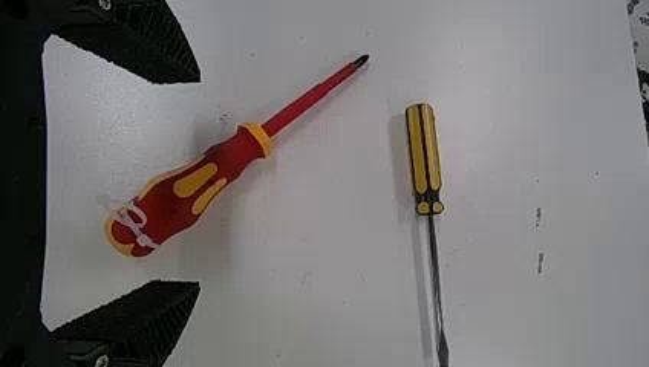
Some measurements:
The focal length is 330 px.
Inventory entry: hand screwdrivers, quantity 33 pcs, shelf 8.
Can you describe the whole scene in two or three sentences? Two screwdrivers lie apart on a pale, lightly marked surface. One has a thick red and yellow handle with a red shaft, and the other has a slimmer yellow and black handle with a bare metal shaft. Two dark, ridged gripper jaws reach in from the left edge.
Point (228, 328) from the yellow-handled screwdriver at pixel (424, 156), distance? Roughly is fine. 166 mm.
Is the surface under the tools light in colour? Yes, it is.
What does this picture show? It shows two screwdrivers on a pale surface, with a dark gripper's jaws at the left.
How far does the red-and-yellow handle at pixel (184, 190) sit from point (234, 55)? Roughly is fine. 102 mm.
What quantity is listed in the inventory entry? 33 pcs
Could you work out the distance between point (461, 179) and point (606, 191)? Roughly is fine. 147 mm.
